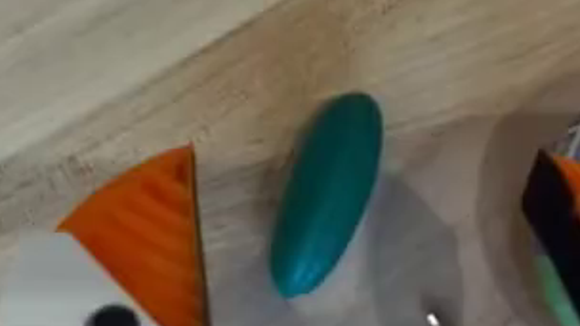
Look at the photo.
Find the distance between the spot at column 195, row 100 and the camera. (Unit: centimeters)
I'd estimate 30.4 centimeters.
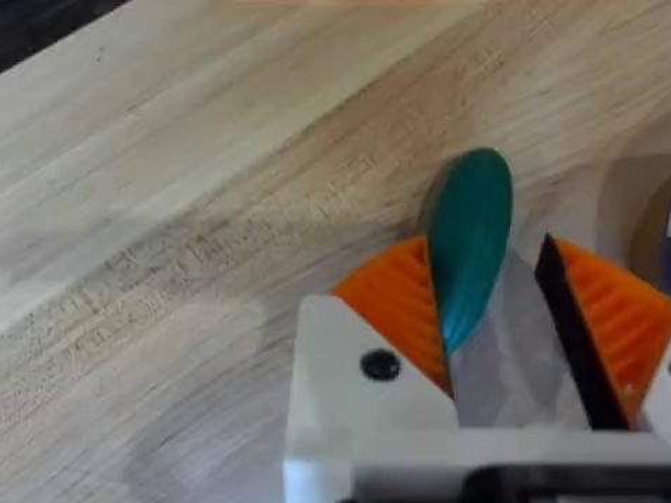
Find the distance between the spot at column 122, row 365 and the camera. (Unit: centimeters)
I'd estimate 19.9 centimeters.
